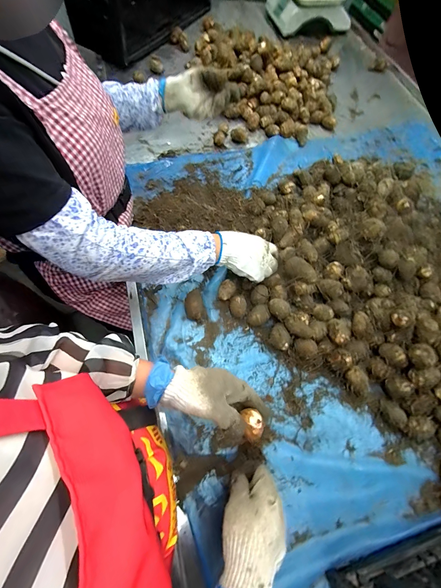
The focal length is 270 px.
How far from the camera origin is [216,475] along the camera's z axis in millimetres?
450

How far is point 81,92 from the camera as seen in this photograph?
38.5 centimetres

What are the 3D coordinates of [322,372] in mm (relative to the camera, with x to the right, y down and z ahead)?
(198, 152, 532)

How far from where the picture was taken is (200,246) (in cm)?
45.5

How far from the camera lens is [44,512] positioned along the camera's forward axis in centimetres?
17.9

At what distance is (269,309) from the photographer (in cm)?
53.3

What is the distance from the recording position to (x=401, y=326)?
0.50 m

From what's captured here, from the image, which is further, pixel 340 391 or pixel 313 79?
pixel 313 79

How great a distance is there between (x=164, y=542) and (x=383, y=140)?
3.622ft

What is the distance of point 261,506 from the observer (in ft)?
1.08

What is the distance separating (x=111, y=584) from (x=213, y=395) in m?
0.19

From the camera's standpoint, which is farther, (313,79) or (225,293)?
(313,79)

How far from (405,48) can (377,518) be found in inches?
61.98

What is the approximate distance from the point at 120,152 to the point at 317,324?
1.662ft

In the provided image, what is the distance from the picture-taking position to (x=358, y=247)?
1.897ft

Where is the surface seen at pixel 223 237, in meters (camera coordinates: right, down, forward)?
(0.004, -0.106, 0.491)

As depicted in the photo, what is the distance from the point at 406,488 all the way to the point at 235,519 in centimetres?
33.0

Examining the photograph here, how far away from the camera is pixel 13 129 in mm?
283

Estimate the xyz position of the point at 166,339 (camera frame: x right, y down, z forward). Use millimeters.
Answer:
(-109, 90, 529)

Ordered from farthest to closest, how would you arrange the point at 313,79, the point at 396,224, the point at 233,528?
the point at 313,79
the point at 396,224
the point at 233,528

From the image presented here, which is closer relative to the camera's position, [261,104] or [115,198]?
[115,198]

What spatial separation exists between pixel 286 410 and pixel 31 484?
41.6 cm

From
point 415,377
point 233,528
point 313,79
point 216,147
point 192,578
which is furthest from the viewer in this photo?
point 313,79
